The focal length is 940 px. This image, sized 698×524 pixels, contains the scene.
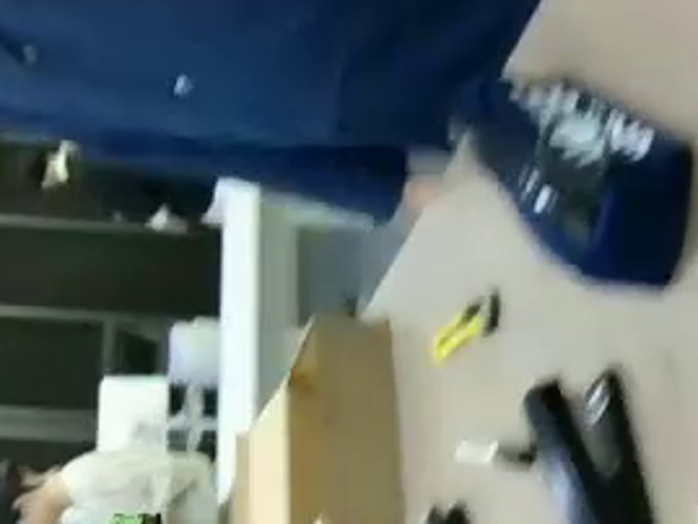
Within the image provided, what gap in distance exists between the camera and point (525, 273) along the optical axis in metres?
0.689

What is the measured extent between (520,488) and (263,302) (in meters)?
1.679

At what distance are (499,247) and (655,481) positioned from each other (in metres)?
0.287

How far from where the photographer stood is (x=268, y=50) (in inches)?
33.64

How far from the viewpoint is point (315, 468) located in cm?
112.2

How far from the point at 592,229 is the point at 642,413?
0.127 metres

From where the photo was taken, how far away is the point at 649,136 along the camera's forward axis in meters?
0.488

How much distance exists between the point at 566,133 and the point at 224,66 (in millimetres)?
441

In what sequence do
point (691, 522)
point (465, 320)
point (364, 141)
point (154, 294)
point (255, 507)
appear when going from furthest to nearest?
point (154, 294) → point (255, 507) → point (364, 141) → point (465, 320) → point (691, 522)

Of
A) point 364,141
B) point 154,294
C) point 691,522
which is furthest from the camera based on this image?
point 154,294

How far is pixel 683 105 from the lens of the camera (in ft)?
1.631

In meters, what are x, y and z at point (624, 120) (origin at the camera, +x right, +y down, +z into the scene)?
(0.156, -0.081, 0.518)

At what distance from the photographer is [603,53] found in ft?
1.935

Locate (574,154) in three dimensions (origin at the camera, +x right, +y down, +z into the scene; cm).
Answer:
(11.7, -5.6, 48.0)

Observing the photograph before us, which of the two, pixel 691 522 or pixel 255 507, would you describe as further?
pixel 255 507

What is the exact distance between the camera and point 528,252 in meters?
0.692

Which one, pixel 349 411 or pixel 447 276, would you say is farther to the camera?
pixel 349 411

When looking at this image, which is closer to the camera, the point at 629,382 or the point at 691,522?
the point at 691,522

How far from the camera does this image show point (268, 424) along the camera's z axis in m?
1.213

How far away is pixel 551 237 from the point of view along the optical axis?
0.483 m

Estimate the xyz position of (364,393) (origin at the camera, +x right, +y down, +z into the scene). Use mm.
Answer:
(16, 137, 981)

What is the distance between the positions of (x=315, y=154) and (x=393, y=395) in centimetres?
26.5

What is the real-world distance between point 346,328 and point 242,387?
1.316m
